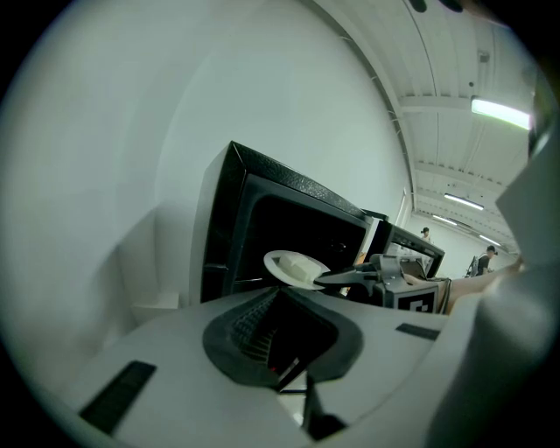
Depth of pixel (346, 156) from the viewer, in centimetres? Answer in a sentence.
Pixel (346, 156) sits about 89.5 cm away.
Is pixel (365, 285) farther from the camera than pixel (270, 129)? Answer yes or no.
no
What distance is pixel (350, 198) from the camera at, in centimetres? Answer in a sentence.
It's about 108.8 cm away.
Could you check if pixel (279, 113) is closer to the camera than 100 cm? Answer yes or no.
yes
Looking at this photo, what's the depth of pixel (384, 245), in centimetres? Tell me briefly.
26.4 cm from the camera.
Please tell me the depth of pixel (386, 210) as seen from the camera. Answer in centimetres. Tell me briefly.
180.6 cm.
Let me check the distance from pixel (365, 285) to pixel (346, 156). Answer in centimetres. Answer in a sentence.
The distance is about 102.5 cm.
